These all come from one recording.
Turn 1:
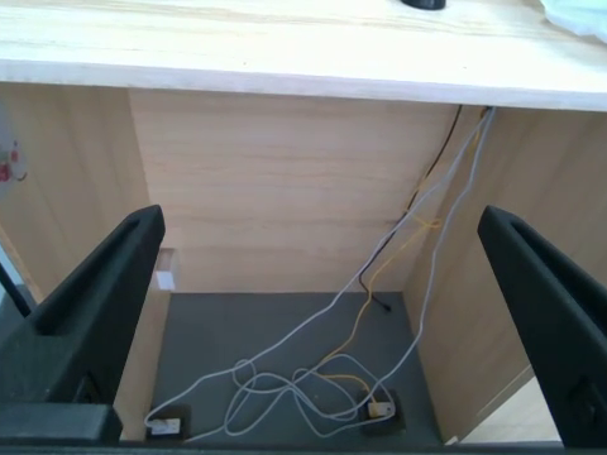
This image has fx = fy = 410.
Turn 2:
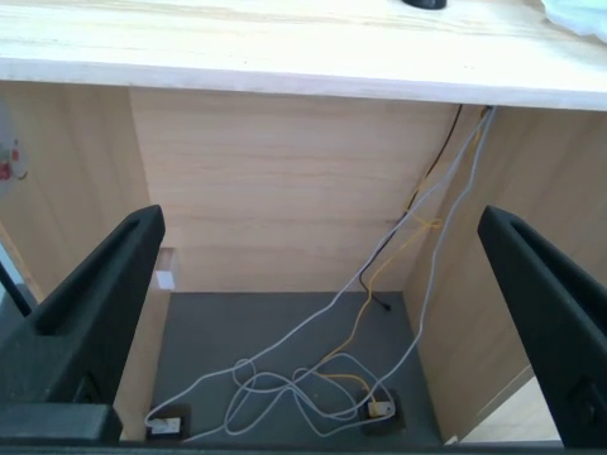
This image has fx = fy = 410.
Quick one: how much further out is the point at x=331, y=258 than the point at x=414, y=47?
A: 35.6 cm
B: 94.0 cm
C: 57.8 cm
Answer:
B: 94.0 cm
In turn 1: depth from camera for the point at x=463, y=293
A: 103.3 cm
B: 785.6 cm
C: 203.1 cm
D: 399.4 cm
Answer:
A: 103.3 cm
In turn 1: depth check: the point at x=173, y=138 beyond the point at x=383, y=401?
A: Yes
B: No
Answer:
B: No
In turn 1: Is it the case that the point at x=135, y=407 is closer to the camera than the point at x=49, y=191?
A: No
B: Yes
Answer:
A: No
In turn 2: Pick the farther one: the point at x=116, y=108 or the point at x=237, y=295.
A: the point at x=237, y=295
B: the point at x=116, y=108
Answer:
A: the point at x=237, y=295
